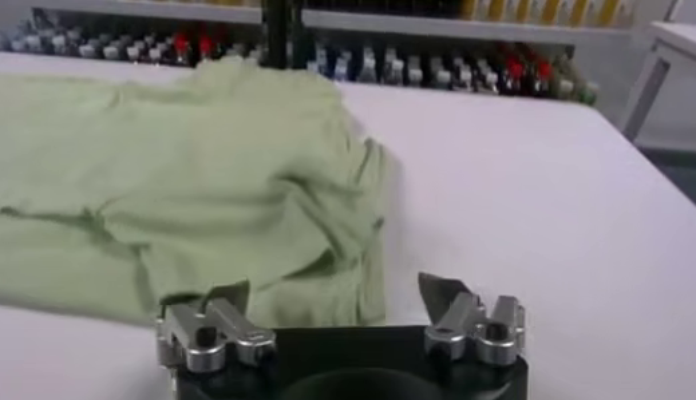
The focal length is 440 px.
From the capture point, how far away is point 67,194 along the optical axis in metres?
0.322

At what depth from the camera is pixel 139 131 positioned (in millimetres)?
415

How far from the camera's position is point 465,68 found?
1.325 meters

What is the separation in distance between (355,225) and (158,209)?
140 mm

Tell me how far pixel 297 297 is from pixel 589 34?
1263mm

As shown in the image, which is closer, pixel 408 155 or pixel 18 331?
pixel 18 331

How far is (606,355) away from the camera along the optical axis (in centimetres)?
25.6

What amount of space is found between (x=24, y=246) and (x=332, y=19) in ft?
3.491

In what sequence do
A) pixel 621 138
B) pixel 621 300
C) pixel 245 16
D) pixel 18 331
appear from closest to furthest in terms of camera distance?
pixel 18 331 < pixel 621 300 < pixel 621 138 < pixel 245 16

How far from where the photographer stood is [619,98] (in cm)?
137.4

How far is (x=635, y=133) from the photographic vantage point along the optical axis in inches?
45.87

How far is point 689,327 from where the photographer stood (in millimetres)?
279

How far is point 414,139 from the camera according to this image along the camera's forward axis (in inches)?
17.68

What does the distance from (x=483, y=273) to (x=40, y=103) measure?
0.476 meters

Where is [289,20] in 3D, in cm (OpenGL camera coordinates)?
(-15.6, 47.6, -114.5)

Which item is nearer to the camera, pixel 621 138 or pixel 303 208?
pixel 303 208

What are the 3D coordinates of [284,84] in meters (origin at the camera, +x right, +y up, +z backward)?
(-0.077, 0.139, -0.524)

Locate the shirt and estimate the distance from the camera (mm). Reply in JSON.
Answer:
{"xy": [135, 181], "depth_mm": 345}
